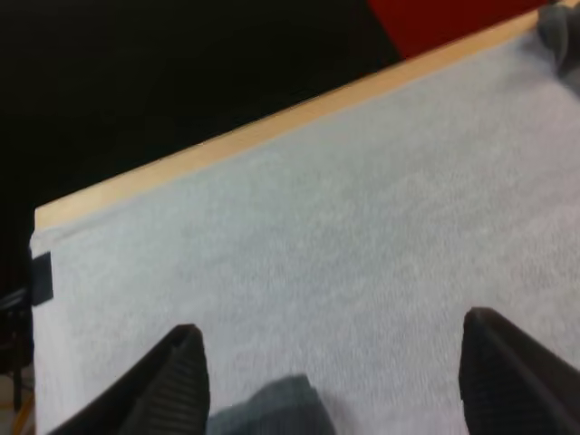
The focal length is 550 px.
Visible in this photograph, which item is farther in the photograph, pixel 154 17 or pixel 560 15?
pixel 154 17

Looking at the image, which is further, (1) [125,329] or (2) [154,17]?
(2) [154,17]

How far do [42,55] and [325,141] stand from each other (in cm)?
45.0

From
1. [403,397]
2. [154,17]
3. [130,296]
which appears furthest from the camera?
[154,17]

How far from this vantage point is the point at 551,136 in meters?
0.575

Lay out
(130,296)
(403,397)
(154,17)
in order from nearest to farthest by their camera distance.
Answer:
(403,397), (130,296), (154,17)

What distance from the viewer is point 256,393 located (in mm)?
444

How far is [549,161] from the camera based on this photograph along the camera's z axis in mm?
554

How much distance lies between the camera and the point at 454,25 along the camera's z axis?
88.5 centimetres

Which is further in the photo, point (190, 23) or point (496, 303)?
point (190, 23)

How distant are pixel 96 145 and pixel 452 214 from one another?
0.569 m

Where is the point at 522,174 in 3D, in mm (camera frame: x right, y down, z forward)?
(219, -52, 551)

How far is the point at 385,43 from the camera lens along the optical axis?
0.858 meters

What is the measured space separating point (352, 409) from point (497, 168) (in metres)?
0.287

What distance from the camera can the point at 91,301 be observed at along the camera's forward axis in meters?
0.563

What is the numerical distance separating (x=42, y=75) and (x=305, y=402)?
2.147 feet

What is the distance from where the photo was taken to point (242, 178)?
0.631 metres

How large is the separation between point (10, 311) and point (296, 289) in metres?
0.297

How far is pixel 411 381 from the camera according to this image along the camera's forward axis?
44.2 centimetres

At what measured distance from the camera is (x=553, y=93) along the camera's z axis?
24.06 inches

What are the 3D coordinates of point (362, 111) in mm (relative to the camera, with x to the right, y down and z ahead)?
(74, -138, 660)

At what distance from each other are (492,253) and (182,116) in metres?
0.510

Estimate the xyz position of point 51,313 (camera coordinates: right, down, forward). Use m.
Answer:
(-0.251, 0.086, 0.559)
